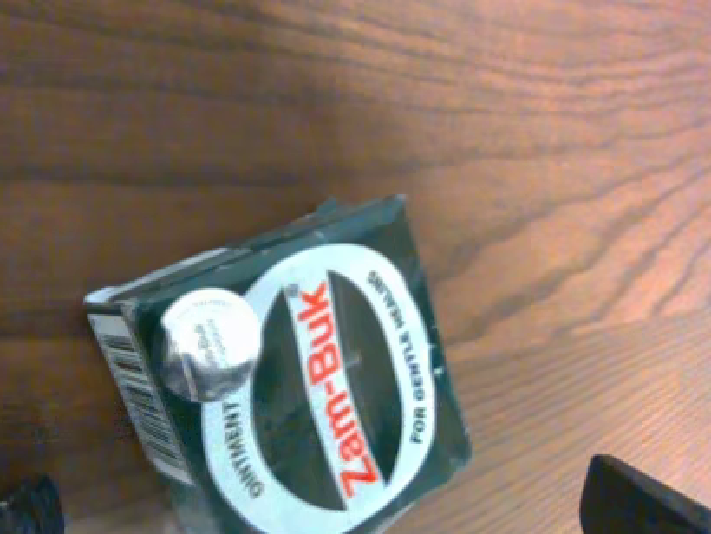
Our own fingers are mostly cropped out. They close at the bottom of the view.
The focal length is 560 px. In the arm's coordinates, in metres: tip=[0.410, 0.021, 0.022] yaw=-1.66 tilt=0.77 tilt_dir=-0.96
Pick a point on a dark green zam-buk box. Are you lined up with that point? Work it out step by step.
Dark green zam-buk box: at (271, 347)
Going straight down, the gripper lands at: (281, 506)
Error right in the picture ≈ -0.004 m
Error up in the picture ≈ 0.029 m
Picture right, in the arm's axes = (cos(yaw), sin(yaw)) = (cos(-1.66), sin(-1.66)) = (-0.089, -0.996)
Picture up, in the arm's axes = (-sin(yaw), cos(yaw)) = (0.996, -0.089)
Move = error right · picture right + error up · picture up = -0.004 · (-0.089, -0.996) + 0.029 · (0.996, -0.089) = (0.029, 0.001) m
New position = tip + move = (0.410, 0.021) + (0.029, 0.001) = (0.439, 0.022) m
Distance to move = √(0.029² + 0.001²) = 0.029 m
Lined up (within 0.02 m)? 0.029 ≥ 0.02, so no
